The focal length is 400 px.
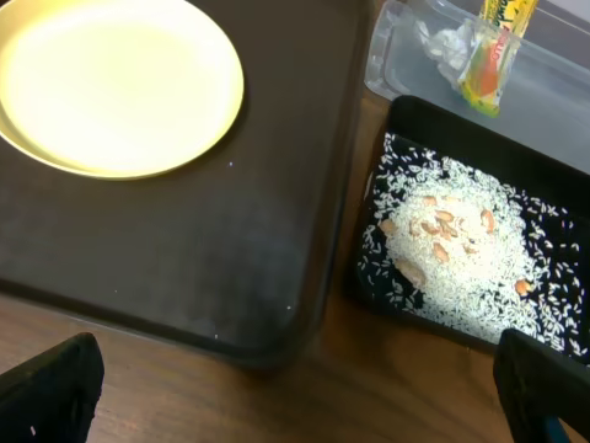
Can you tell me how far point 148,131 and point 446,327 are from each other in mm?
264

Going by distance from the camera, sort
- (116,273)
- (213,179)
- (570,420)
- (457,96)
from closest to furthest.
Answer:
(570,420)
(116,273)
(213,179)
(457,96)

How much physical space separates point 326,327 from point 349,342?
0.019m

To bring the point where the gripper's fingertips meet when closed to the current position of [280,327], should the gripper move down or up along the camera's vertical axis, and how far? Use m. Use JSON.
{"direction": "down", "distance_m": 0.037}

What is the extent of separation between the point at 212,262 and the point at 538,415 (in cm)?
22.4

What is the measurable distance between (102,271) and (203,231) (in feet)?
0.228

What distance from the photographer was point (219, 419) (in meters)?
0.239

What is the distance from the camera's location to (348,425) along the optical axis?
0.258 metres

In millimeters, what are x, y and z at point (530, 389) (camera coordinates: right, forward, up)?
(46, 77, -33)

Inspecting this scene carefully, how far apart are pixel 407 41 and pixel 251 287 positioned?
1.004 feet

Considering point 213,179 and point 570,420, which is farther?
point 213,179

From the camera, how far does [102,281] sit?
25.0 cm

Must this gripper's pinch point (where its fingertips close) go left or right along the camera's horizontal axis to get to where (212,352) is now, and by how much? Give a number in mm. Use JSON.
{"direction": "left", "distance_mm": 51}

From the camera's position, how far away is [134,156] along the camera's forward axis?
0.288 m

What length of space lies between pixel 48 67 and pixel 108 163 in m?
0.095

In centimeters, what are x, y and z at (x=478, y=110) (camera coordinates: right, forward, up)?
(17.5, 37.9, 10.6)

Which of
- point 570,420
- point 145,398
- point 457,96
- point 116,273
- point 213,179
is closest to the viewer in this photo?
point 570,420

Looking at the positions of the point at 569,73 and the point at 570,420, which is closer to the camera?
the point at 570,420

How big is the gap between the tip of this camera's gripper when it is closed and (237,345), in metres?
0.172

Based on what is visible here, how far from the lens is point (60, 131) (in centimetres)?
28.0

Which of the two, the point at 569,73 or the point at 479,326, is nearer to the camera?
the point at 479,326

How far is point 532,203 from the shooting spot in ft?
1.247

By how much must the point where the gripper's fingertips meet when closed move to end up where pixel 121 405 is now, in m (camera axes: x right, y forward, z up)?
(-0.099, 0.132, -0.071)

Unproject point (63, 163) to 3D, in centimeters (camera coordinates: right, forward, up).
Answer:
(-16.0, 27.1, 4.0)

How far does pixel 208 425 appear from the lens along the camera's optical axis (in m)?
0.236

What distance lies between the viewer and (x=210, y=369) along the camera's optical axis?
24.8cm

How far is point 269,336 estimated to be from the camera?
26.5 cm
